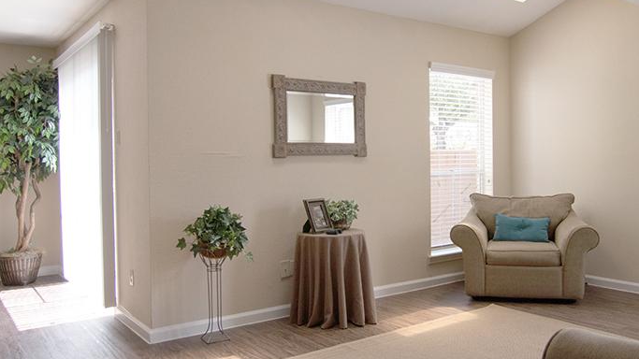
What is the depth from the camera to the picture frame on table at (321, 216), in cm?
463.3
